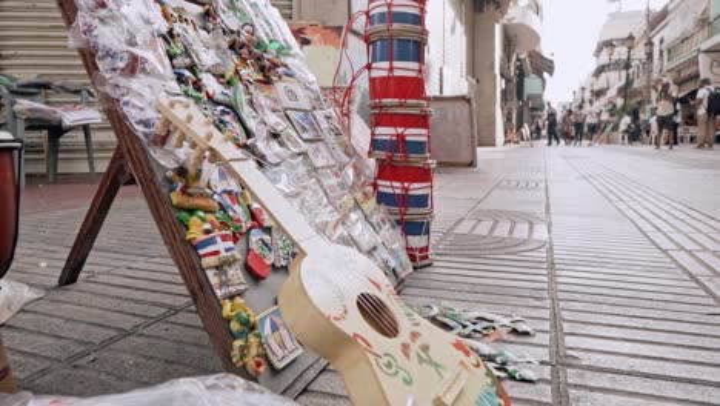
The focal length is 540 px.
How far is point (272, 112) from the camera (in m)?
1.918
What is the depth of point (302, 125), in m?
2.137
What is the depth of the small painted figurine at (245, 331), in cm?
134.6
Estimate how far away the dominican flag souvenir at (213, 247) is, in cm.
139.2
